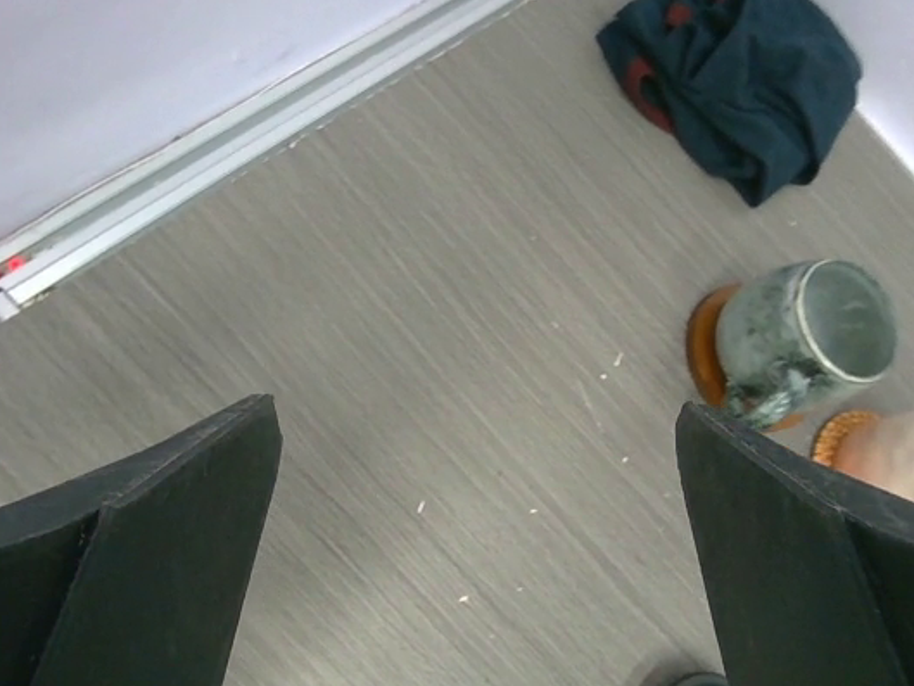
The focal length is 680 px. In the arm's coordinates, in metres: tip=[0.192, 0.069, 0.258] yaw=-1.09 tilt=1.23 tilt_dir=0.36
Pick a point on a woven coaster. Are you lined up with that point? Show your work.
Woven coaster: pixel (833, 431)
Going straight down, the gripper lands at: (326, 503)
Error right in the picture ~ 0.358 m
Error up in the picture ~ 0.065 m
Picture right, in the arm's axes = (cos(yaw), sin(yaw)) = (cos(-1.09), sin(-1.09)) = (0.462, -0.887)
Picture up, in the arm's axes = (-sin(yaw), cos(yaw)) = (0.887, 0.462)
Move = error right * picture right + error up * picture up = 0.358 * (0.462, -0.887) + 0.065 * (0.887, 0.462) = (0.223, -0.288) m
Target = tip + move = (0.192, 0.069) + (0.223, -0.288) = (0.415, -0.219) m
Distance to move = sqrt(0.223**2 + (-0.288)**2) = 0.364 m
Lined up (within 0.02 m)? 0.364 >= 0.02, so no
